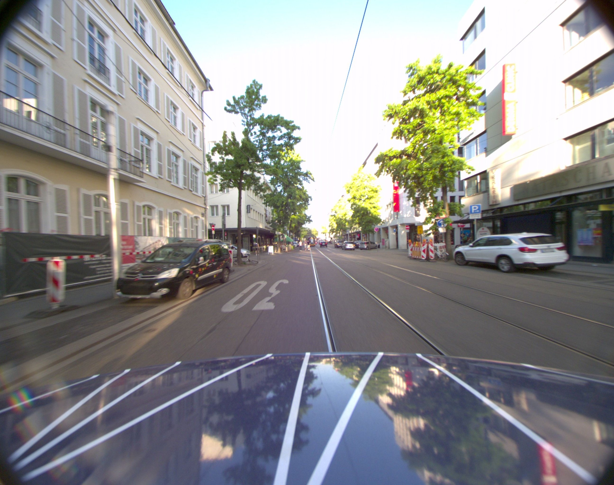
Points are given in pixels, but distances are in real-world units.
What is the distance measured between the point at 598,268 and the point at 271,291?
1481cm

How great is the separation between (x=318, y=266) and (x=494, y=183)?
14.1m

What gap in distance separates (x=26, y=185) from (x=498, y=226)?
28552 millimetres

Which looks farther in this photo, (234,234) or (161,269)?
(234,234)

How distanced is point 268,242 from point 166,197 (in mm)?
35235

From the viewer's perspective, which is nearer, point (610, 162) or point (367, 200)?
point (610, 162)

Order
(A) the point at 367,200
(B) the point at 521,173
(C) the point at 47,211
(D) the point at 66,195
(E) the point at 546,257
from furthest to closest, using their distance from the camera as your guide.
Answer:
(A) the point at 367,200 > (B) the point at 521,173 > (E) the point at 546,257 > (D) the point at 66,195 > (C) the point at 47,211

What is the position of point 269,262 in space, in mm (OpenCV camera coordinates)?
(-3351, 1535, 18927)

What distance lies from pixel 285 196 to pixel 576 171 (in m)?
28.9

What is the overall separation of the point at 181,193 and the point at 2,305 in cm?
1121

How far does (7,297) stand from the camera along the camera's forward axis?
5.92 m

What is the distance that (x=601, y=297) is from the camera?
5883 millimetres

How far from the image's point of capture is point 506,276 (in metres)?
9.47

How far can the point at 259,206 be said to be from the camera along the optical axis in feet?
130

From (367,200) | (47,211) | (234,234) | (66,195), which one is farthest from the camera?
(367,200)

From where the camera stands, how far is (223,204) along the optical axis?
3094 centimetres

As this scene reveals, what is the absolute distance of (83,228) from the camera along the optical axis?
872cm

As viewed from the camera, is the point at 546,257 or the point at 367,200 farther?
the point at 367,200

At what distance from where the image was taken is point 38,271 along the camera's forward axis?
6630 millimetres

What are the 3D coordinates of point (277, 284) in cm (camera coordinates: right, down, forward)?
(-123, 158, 855)

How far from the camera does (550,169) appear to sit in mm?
12116

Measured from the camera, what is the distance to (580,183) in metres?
10.8

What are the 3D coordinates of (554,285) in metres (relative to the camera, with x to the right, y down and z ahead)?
(8.42, 1.39, 7.37)
